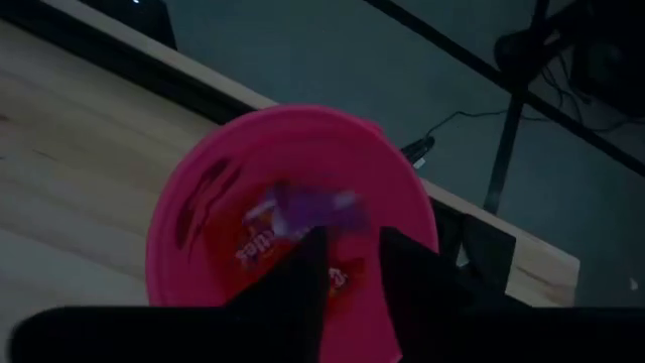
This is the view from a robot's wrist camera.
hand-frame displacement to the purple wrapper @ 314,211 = left by 1.8 centimetres, down by 4.6 centimetres and forward by 11.8 centimetres
